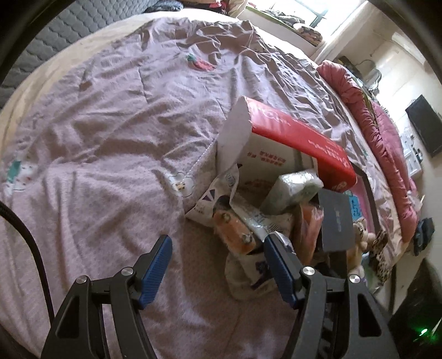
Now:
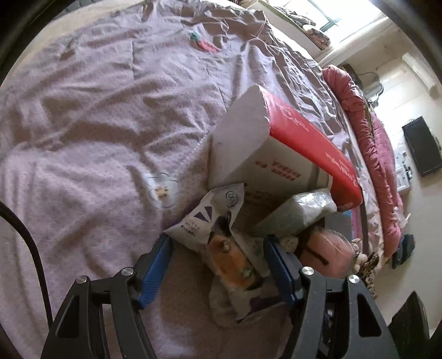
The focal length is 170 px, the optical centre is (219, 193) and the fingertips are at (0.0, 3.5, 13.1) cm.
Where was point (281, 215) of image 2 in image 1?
[273, 193]
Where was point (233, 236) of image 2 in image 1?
[232, 208]
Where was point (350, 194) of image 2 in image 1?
[342, 174]
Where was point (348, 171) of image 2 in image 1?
[338, 154]
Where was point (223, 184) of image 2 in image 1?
[225, 172]
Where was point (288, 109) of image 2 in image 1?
[270, 110]
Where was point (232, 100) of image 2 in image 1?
[230, 110]
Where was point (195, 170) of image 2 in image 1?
[206, 169]
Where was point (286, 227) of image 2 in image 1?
[278, 202]
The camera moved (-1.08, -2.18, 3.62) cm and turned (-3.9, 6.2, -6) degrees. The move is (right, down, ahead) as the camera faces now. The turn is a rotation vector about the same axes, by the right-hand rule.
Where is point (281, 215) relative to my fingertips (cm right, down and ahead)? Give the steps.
Match in image 1: (273, 193)
Lens distortion: small
Corrected for the turn = (273, 193) rotated by (3.9, -6.2, 6) degrees = (254, 186)
Shift in y = 186 - 215 = -29 px
Pixels from centre = 186 - 193 = -7 px
Depth = (focal length * move down - pixels from centre * move ahead) / shift = (170 * (-2.18) - (-7) * 3.62) / (-29) = (-370.6 - (-25.34)) / (-29) = -345.26 / (-29) = 11.9 cm
Right of the camera ≈ 4.6 cm
Down from the camera ≈ 1.6 cm
Offset = (right, down, depth) - fingertips = (4.6, 1.6, 11.9) - (0.0, 3.5, 13.1) = (4.6, -1.9, -1.2) cm
Is that point where the fingertips would close? no
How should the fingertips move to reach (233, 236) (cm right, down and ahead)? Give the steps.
Match in image 1: (232, 208)
Lens distortion: small
Corrected for the turn = (232, 208) rotated by (3.9, -6.2, 6) degrees = (213, 197)
Shift in y = 197 - 236 = -39 px
Pixels from centre = 197 - 193 = 4 px
Depth = (focal length * move down - pixels from centre * move ahead) / shift = (170 * (-2.18) - 4 * 3.62) / (-39) = (-370.6 - 14.48) / (-39) = -385.08 / (-39) = 9.9 cm
Right of the camera = (x - centre x) * depth / focal length = (233 - 219) * 9.9 / 170 = 0.8 cm
Down from the camera = (y - centre y) * depth / focal length = (236 - 193) * 9.9 / 170 = 2.5 cm
Offset = (right, down, depth) - fingertips = (0.8, 2.5, 9.9) - (0.0, 3.5, 13.1) = (0.8, -1.0, -3.2) cm
Is that point where the fingertips would close? maybe
